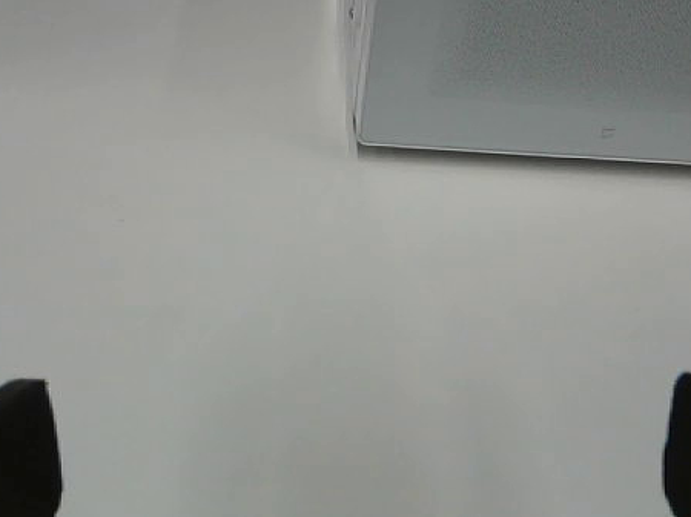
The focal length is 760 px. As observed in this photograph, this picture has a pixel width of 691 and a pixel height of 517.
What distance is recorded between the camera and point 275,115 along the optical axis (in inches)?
22.13

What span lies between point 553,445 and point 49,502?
32.6 centimetres

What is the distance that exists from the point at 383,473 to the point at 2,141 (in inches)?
13.64

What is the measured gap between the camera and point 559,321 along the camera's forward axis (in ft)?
1.484

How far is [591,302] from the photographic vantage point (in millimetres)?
463

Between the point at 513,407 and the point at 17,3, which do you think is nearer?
the point at 513,407

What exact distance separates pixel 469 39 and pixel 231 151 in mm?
184

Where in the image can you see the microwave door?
[618,32]

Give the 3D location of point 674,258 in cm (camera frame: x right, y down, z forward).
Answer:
(21.4, 0.0, 48.9)

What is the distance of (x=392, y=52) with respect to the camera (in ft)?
1.514

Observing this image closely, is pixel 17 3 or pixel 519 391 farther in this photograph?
pixel 17 3

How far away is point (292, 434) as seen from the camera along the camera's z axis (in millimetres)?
398

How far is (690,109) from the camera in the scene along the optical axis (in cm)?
49.6

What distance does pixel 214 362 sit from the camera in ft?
1.388

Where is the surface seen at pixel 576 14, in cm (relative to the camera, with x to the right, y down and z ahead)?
(13.7, -14.5, 44.3)

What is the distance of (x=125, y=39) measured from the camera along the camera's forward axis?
2.010ft

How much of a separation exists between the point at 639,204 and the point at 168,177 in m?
0.324

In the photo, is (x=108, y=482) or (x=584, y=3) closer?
(x=108, y=482)
